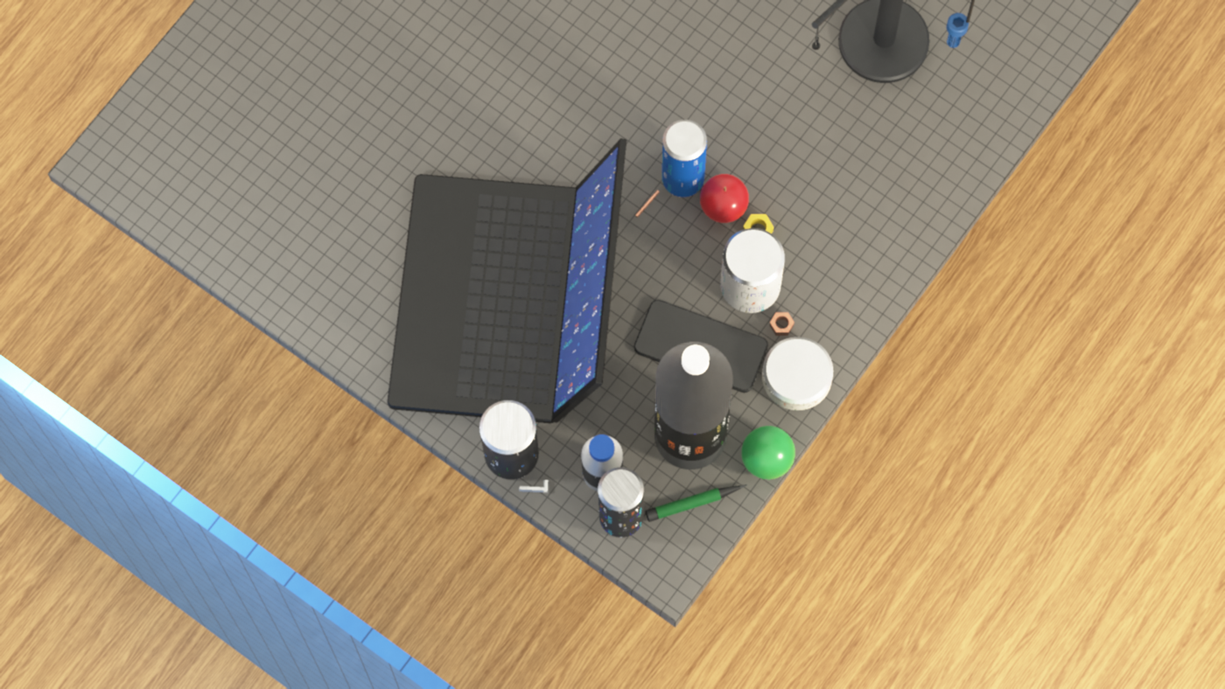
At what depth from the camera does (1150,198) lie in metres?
4.404

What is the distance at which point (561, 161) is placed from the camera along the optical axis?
3.726 m

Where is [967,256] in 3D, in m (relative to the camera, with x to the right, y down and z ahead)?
(0.521, -0.129, 4.378)

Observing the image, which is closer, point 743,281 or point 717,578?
point 743,281

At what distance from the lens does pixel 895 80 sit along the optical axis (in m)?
3.747

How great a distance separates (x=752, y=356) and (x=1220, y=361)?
0.989 m

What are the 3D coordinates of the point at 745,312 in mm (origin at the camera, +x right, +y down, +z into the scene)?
(164, -39, 3660)

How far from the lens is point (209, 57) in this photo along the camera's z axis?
12.377 ft

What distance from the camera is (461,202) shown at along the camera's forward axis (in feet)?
12.132

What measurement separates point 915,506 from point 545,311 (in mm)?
844

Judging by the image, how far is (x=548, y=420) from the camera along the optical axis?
361.2cm

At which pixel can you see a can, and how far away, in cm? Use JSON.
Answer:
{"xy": [620, 502], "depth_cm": 345.3}

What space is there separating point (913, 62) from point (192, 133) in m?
0.910

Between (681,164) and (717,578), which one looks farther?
(717,578)

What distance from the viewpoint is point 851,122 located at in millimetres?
3740

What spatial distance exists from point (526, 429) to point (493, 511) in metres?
0.788

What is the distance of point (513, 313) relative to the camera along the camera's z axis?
11.985 feet

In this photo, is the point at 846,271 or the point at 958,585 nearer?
the point at 846,271
